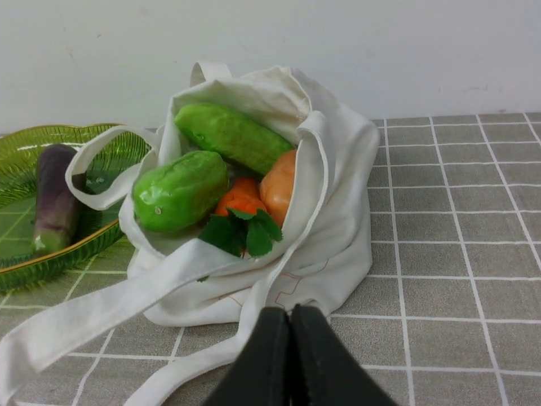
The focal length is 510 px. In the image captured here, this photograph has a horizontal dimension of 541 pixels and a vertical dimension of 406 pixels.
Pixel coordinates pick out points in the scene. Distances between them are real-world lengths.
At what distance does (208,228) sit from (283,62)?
0.305 metres

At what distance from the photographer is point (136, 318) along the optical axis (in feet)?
1.223

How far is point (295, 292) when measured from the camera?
0.350 metres

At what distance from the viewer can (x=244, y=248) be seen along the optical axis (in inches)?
13.01

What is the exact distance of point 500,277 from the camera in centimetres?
36.4

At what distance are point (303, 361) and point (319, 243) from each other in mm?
268

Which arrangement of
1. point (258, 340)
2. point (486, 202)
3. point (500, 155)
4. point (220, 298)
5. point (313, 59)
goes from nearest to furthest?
1. point (258, 340)
2. point (220, 298)
3. point (486, 202)
4. point (500, 155)
5. point (313, 59)

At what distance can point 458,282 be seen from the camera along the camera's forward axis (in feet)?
1.197

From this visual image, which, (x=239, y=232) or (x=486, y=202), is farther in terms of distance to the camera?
(x=486, y=202)

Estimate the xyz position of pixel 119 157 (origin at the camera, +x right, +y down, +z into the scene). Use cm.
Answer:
(-15.6, -4.7, 52.9)

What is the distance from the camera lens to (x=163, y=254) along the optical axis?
34.1 centimetres

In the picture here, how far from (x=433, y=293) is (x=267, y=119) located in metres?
0.199

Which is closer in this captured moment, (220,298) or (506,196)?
(220,298)

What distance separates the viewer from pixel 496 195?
44.2 cm

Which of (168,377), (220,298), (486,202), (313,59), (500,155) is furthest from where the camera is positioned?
(313,59)

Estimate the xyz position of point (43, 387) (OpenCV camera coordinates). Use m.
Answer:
(-0.148, 0.120, 0.334)

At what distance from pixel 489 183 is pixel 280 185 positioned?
0.658ft

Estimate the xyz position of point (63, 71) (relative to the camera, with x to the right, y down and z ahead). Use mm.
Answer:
(-239, -152, 600)

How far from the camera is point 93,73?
0.597m

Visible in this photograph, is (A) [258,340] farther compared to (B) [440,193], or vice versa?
(B) [440,193]

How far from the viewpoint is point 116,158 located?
0.529 m

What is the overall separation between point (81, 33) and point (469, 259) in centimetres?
46.1

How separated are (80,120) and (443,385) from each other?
0.521 metres
